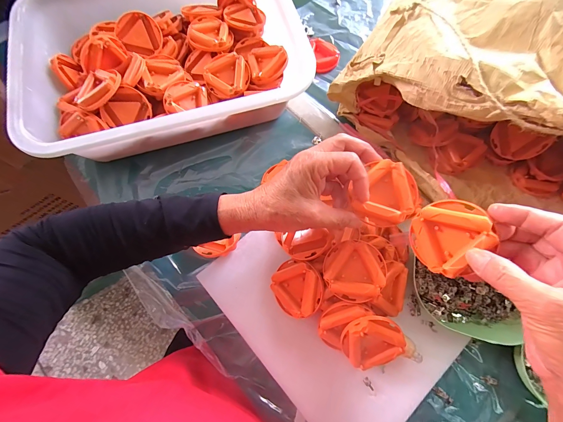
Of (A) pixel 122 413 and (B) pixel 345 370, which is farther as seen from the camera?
(B) pixel 345 370

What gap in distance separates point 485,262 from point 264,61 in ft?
1.22

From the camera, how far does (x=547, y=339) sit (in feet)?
0.53

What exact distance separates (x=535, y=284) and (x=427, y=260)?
0.07m

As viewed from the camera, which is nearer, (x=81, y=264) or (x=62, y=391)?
(x=62, y=391)

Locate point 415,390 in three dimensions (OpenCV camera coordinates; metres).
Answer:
(0.148, 0.197, 0.296)

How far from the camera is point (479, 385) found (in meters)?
0.30

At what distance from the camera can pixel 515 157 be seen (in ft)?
1.24

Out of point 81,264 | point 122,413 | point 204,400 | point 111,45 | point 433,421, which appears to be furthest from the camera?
point 111,45

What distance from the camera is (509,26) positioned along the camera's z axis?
25.4 centimetres

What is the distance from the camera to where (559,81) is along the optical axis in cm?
23.3

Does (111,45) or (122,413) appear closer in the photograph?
(122,413)

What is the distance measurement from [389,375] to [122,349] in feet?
3.65

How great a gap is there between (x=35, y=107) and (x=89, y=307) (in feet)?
3.39

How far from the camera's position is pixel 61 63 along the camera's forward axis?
408 millimetres

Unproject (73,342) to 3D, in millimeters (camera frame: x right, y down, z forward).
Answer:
(-826, 521, 1067)

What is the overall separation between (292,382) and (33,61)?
1.839 feet

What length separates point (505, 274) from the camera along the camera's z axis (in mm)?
184

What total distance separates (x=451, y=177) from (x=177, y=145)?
0.41 meters

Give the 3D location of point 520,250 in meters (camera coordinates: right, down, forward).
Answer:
(0.193, 0.032, 0.217)

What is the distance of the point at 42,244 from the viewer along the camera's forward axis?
0.23m

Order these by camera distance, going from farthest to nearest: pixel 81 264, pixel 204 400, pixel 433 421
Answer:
1. pixel 433 421
2. pixel 204 400
3. pixel 81 264

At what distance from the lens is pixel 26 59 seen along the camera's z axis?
38.3 centimetres
